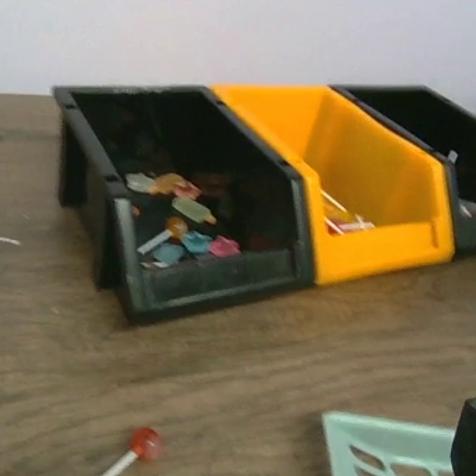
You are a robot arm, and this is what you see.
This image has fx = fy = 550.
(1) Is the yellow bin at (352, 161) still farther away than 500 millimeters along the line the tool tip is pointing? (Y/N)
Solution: N
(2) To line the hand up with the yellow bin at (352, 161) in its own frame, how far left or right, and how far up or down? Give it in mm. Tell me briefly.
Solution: Shift 126 millimeters right and 59 millimeters down.
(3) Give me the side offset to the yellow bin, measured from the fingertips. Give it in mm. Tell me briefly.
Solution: 126 millimeters right, approximately.
